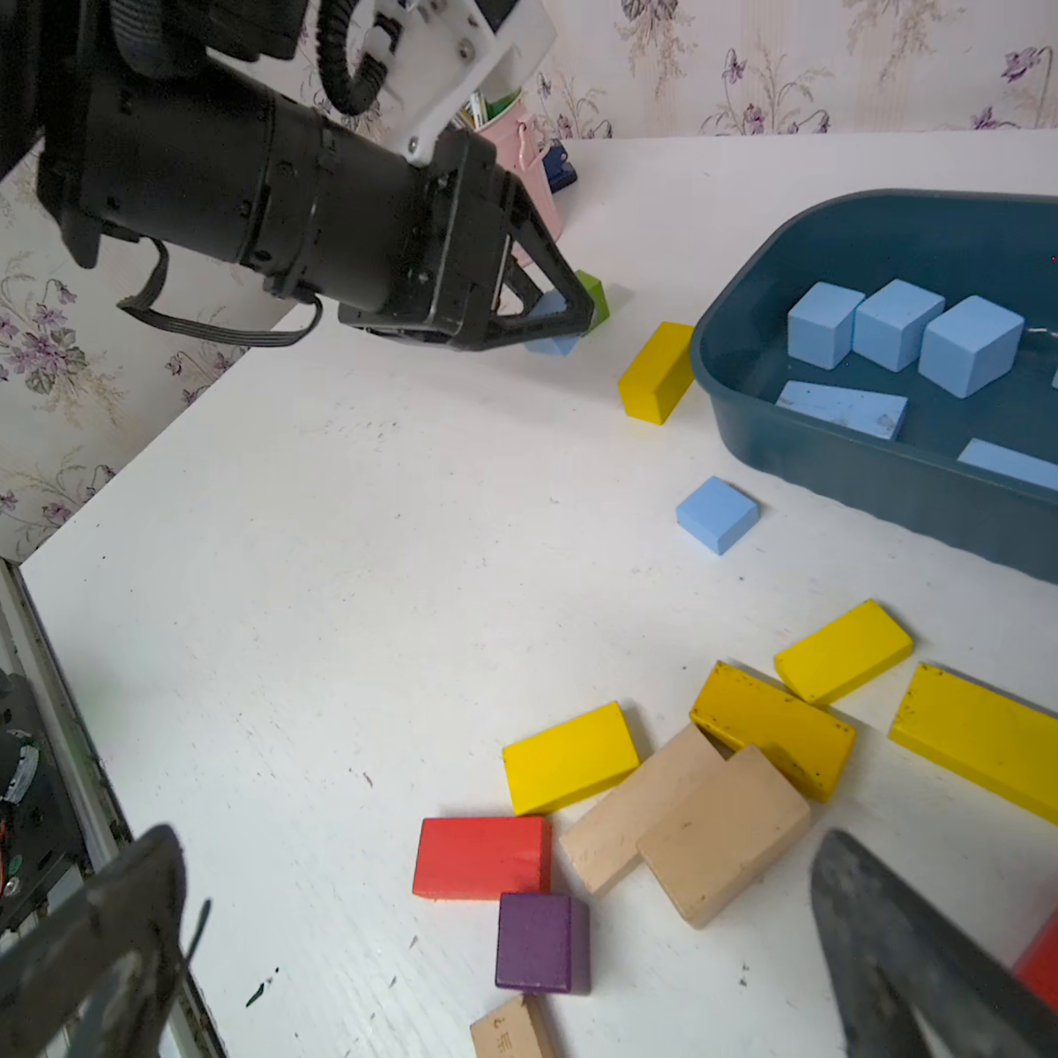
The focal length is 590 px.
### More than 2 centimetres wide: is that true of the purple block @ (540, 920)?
yes

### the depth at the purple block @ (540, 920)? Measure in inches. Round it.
9

